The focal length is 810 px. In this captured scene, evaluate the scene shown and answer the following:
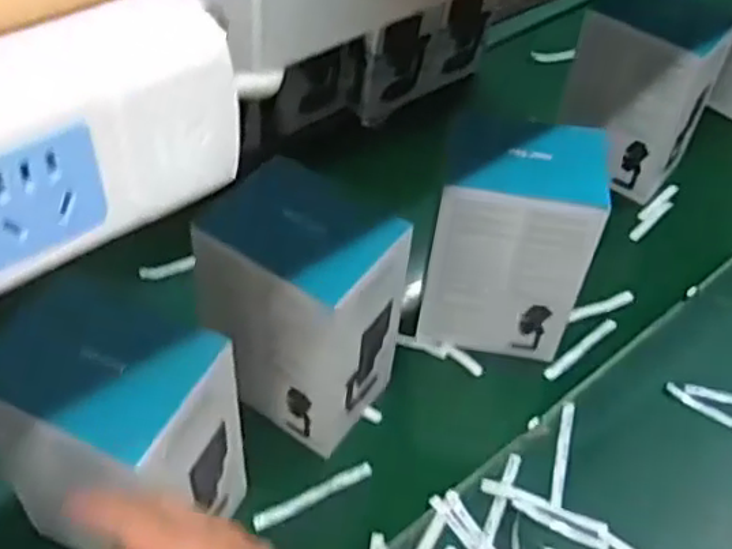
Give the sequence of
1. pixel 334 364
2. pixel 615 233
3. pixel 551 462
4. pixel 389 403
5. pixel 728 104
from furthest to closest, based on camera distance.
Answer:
1. pixel 728 104
2. pixel 615 233
3. pixel 389 403
4. pixel 551 462
5. pixel 334 364

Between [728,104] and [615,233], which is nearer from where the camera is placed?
[615,233]

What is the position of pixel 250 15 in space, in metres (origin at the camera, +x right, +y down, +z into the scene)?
(-0.035, -0.079, 0.241)

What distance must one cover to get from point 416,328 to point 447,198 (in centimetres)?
18.6

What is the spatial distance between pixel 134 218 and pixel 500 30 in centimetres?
117.5

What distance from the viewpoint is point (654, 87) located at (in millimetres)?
941

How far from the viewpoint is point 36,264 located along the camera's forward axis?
20.9cm

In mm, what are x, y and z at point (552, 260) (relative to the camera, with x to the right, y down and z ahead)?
(179, -13, 773)

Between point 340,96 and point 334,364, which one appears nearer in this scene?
point 334,364

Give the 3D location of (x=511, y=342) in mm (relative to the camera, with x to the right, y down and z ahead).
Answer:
(154, 71, 862)

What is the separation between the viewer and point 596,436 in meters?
0.885

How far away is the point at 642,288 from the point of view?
1032 millimetres

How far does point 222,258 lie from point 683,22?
86.7 centimetres

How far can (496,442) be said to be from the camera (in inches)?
32.67

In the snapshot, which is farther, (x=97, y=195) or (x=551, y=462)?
(x=551, y=462)

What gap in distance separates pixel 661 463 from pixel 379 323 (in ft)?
1.144

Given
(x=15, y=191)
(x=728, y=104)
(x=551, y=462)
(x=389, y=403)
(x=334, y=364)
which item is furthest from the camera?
(x=728, y=104)

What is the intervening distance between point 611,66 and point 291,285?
527 mm

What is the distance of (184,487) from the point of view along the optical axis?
23.64 inches

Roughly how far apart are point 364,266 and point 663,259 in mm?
564

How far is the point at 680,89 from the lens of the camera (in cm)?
93.7

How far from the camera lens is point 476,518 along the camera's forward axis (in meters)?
0.756

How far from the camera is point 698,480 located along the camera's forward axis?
82.6cm
